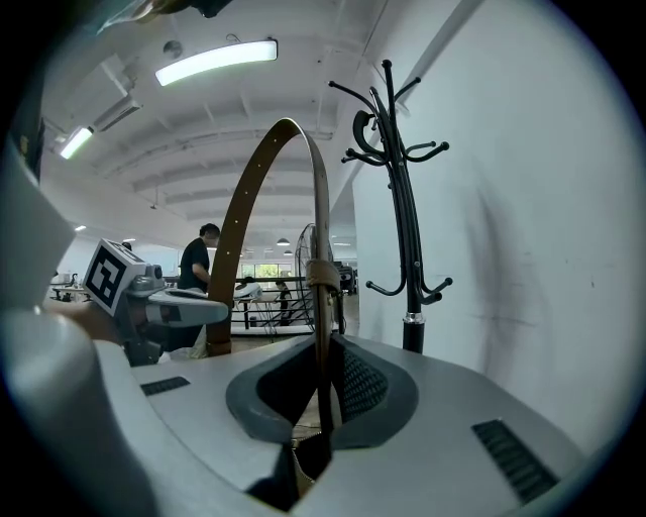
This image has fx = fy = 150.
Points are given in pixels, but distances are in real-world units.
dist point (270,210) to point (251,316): 3.10 meters
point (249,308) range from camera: 2.53 meters
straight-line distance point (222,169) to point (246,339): 3.89 meters
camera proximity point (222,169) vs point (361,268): point (361,268)
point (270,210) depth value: 4.34 meters
